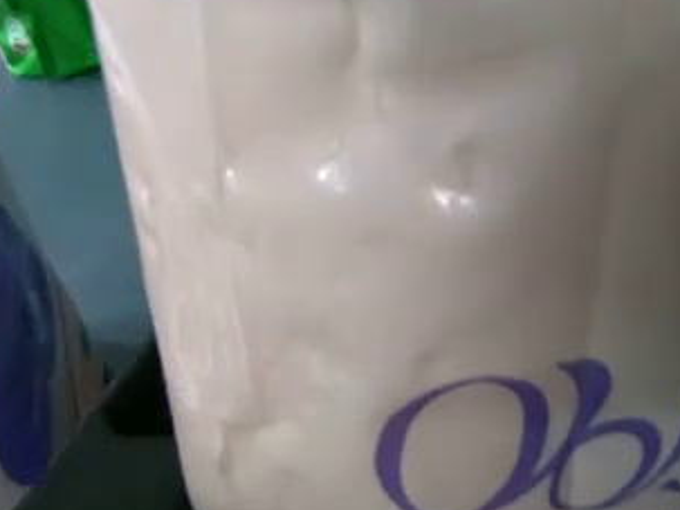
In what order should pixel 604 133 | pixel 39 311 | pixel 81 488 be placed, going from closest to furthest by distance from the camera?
1. pixel 604 133
2. pixel 81 488
3. pixel 39 311

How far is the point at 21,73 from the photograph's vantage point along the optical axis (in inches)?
18.61

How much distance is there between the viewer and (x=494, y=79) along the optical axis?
2.09 inches

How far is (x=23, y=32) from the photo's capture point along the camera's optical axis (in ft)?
1.485

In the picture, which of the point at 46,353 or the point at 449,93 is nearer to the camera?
the point at 449,93

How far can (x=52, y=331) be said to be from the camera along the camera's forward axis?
0.261 m

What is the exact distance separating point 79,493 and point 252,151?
48 millimetres

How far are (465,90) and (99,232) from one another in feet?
1.158

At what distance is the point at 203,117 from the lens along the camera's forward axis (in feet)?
0.203

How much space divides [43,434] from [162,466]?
163mm

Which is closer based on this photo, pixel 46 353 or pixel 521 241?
pixel 521 241

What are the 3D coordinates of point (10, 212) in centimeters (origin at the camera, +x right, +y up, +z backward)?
(-10.0, 1.3, -24.3)

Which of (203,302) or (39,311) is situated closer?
(203,302)

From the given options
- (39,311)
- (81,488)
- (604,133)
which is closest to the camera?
(604,133)

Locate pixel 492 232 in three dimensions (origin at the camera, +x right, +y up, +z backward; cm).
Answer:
(1.2, 0.2, -5.7)

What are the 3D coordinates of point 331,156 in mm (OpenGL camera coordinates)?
(-1, 8, -60)

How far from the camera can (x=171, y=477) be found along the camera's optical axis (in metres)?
0.088

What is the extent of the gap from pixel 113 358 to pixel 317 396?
0.914 ft

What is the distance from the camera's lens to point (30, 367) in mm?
233

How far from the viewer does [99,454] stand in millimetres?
92

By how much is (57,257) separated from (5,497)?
0.182 m

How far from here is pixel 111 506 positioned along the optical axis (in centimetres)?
8.5
